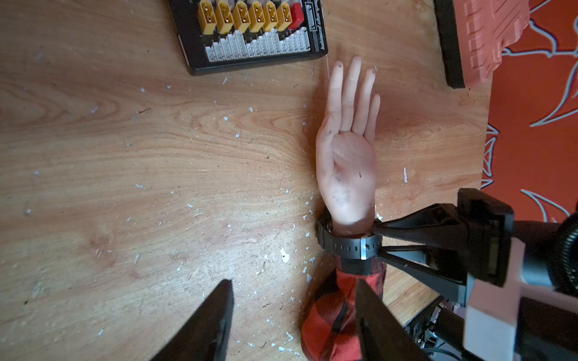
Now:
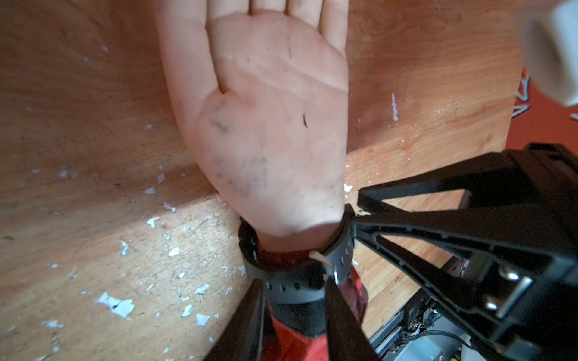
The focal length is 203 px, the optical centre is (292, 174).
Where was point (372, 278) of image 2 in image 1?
[390, 286]
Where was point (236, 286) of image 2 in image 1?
[324, 263]
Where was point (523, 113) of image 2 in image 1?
[490, 185]
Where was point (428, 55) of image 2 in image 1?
[423, 148]
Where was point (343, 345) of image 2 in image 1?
on the gripper
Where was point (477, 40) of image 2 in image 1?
[450, 140]
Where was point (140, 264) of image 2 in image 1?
[296, 236]
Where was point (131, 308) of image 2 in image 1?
[288, 259]
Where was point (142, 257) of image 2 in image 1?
[298, 233]
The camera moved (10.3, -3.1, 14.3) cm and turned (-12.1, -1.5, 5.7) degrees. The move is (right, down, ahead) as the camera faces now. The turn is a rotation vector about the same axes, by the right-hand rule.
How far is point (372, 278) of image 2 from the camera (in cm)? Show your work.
In image 1: (390, 286)
Lens distortion: small, but non-square pixels can throw off triangulation
Depth by eye ≈ 25.8 cm
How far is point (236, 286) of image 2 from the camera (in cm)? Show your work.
In image 1: (324, 263)
Lens distortion: small, but non-square pixels can throw off triangulation
Depth by eye ≈ 15.3 cm
